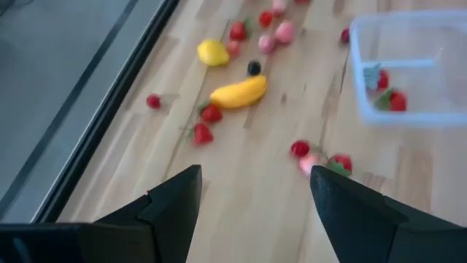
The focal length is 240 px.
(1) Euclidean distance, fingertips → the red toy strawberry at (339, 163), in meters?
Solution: 0.237
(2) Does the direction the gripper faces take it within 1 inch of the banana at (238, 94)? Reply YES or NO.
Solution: YES
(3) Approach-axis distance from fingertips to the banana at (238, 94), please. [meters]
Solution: 0.266
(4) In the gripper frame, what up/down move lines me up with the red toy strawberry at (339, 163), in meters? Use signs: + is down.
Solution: 0.087
